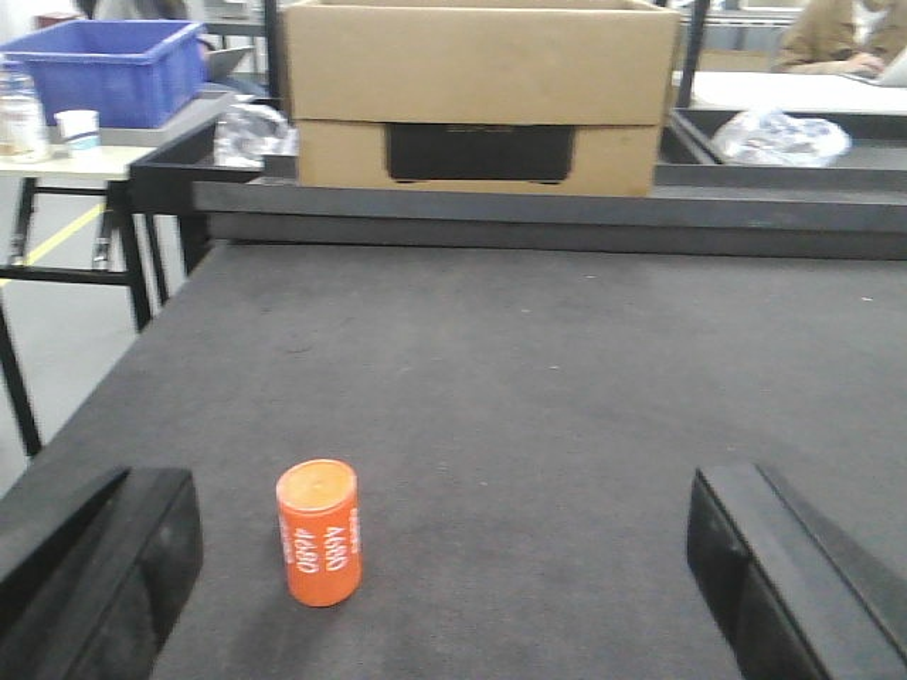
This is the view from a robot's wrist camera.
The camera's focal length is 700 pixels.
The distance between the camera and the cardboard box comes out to 86.6 centimeters.
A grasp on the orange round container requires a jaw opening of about 4.5 centimeters.
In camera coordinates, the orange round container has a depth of 41.8 centimeters.
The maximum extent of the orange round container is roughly 8.8 centimeters.
